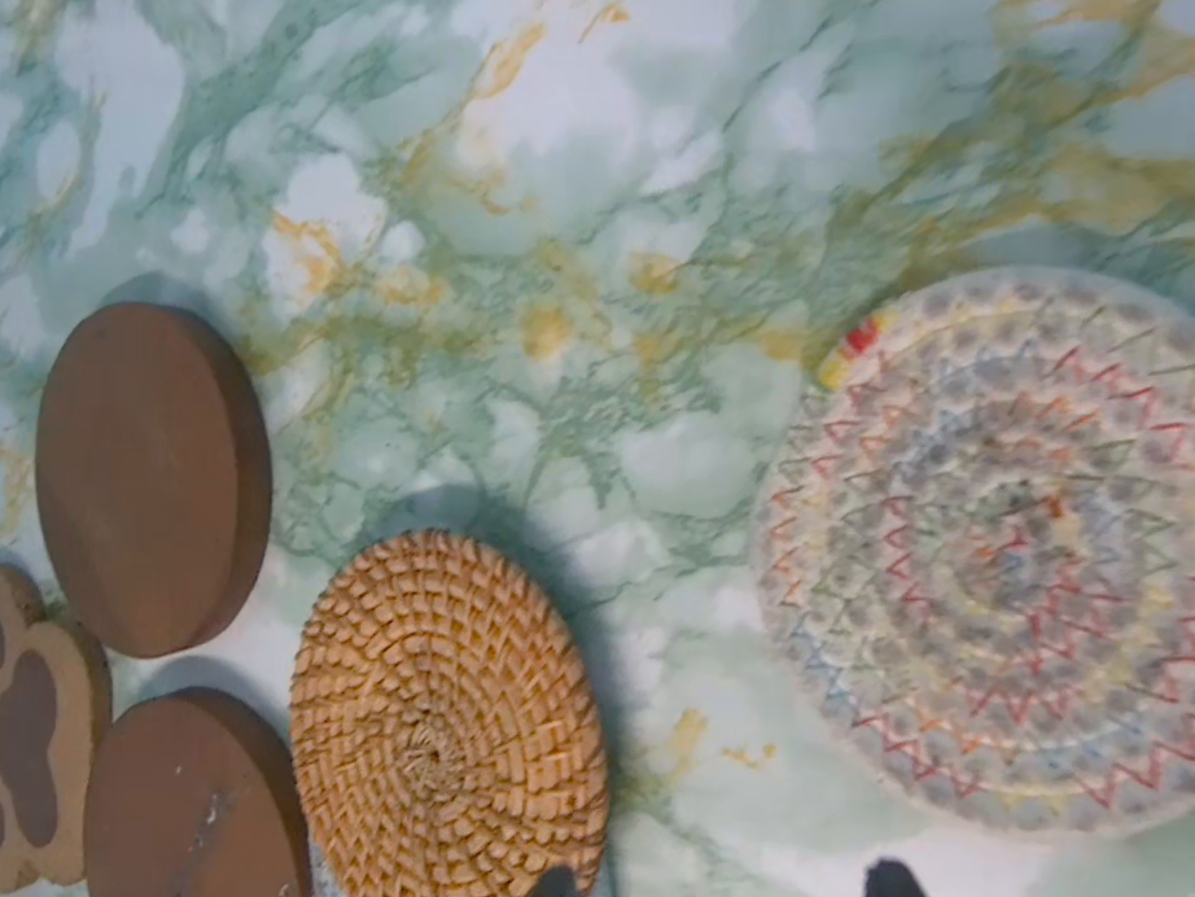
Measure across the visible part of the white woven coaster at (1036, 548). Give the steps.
Actual size ≈ 10.4 cm
Opposite edges: (905, 791), (1180, 311)
Size in the image = √((1180 − 905)² + (791 − 311)²) = 553 px
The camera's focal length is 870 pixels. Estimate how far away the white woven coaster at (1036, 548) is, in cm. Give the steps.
Distance from the camera = focal length × actual size ÷ size in the image = 870 × 10.4 ÷ 553 = 16.4 cm
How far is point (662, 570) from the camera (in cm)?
21.2
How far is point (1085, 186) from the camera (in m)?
0.170
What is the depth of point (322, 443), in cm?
26.2
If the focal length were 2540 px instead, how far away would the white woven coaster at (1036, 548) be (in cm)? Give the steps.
Distance from the camera = focal length × actual size ÷ size in the image = 2540 × 10.4 ÷ 553 = 47.8 cm
